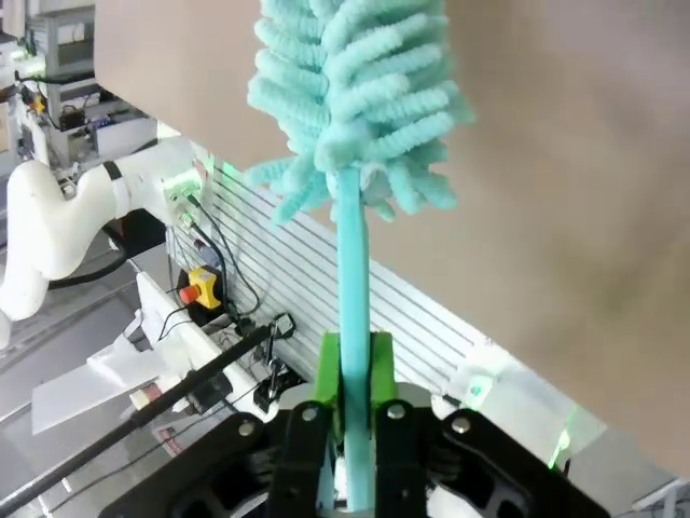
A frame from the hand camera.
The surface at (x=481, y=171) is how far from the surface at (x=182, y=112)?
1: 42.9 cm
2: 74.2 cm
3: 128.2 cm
1: 42.9 cm
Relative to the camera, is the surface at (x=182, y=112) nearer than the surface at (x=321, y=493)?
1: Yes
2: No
2: No
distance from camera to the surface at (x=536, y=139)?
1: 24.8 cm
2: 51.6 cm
1: 24.8 cm
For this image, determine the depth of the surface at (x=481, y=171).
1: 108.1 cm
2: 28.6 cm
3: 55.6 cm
2: 28.6 cm
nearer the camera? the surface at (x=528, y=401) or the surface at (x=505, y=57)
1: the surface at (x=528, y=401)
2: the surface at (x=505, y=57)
2: the surface at (x=505, y=57)
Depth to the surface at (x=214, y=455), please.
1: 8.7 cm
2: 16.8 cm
1: 8.7 cm
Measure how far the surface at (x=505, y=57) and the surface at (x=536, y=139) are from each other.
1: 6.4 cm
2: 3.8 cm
1: 6.4 cm
